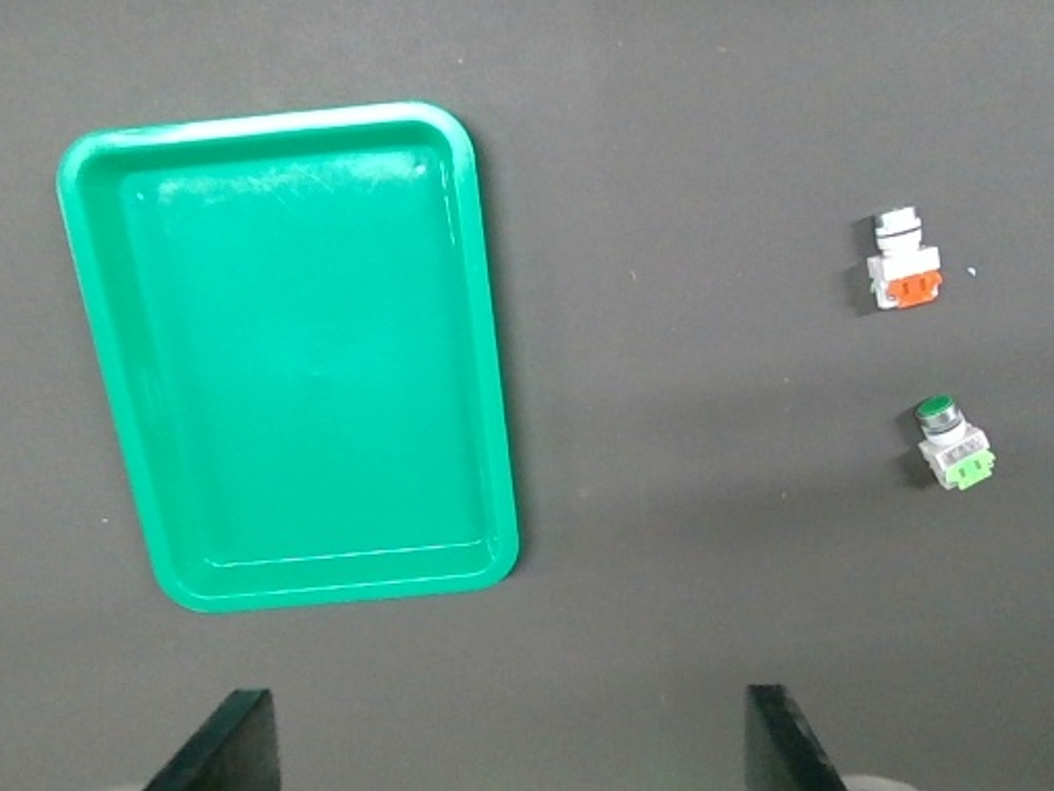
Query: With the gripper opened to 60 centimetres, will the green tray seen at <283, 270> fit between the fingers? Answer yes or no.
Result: yes
